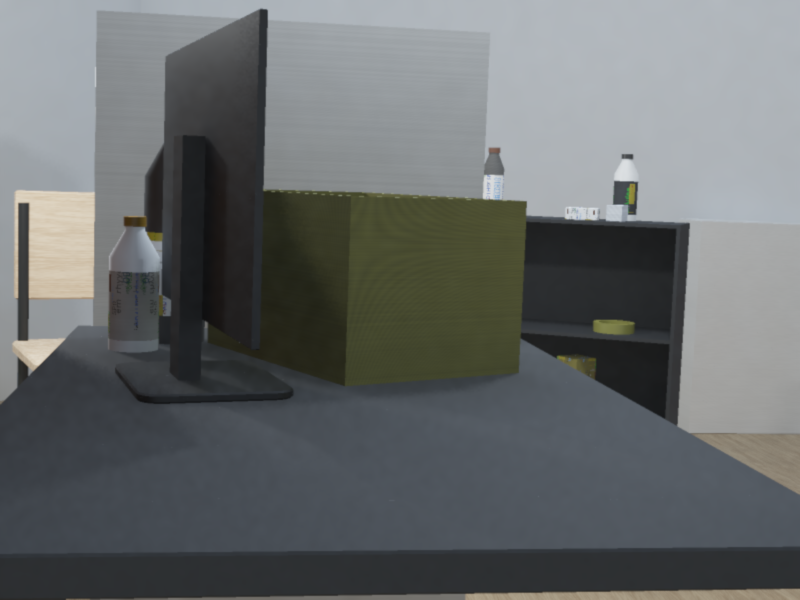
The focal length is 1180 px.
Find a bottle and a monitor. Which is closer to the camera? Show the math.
Bottle: pixel (133, 290), depth ≈ 155.9 cm
Monitor: pixel (212, 218), depth ≈ 126.7 cm
Comparison: 126.7 < 155.9
Closer to the camera: monitor
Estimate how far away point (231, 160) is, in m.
1.181
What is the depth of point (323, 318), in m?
1.409
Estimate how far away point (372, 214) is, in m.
1.368
